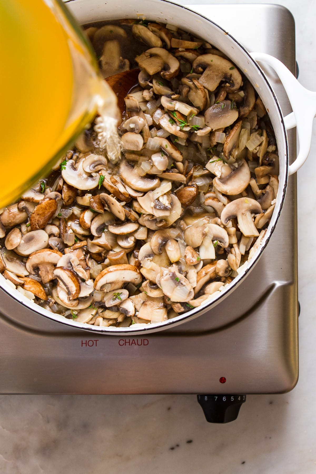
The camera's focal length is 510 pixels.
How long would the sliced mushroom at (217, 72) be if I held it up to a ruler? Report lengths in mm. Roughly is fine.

44 millimeters

